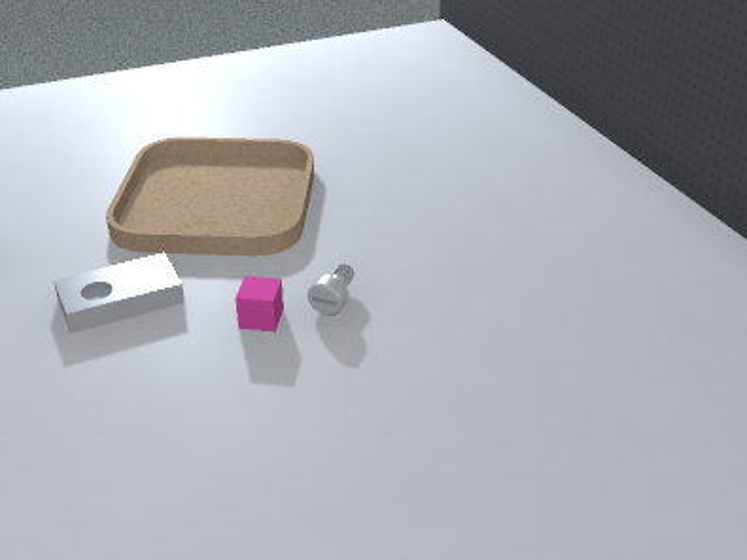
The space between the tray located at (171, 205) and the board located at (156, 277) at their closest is 1.1 inches.
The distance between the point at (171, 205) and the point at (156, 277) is 5.6 inches.
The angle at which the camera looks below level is 35 degrees.
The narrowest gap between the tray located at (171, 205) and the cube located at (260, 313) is 2.9 inches.
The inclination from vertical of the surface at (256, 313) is 0 degrees.
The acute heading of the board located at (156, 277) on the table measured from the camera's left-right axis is 26 degrees.
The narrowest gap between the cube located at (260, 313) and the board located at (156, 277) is 2.0 inches.
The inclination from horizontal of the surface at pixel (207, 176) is 0 degrees.
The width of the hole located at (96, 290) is 1.0 inches.
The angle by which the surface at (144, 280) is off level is 0 degrees.
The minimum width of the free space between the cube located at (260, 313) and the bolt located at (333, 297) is 0.8 inches.
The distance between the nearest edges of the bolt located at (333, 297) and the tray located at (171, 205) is 2.8 inches.
